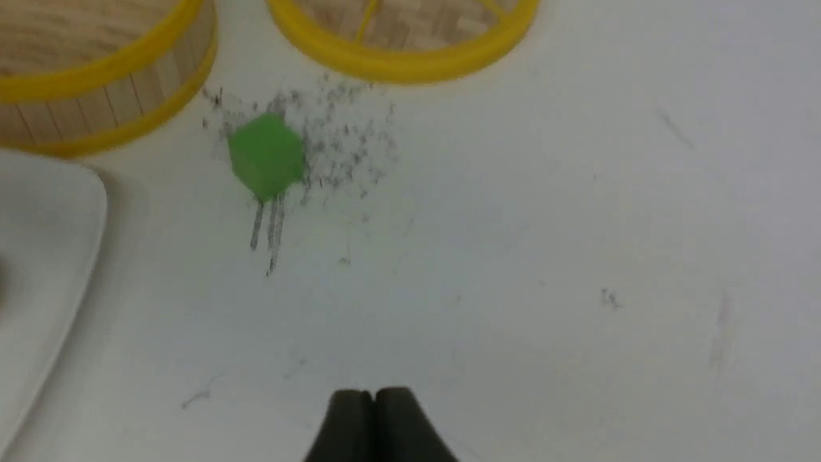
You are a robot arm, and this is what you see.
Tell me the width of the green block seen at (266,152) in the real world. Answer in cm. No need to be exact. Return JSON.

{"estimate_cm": 5}

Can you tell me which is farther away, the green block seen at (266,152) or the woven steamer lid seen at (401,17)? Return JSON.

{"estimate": "woven steamer lid"}

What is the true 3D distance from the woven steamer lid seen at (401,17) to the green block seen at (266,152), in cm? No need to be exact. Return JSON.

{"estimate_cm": 16}

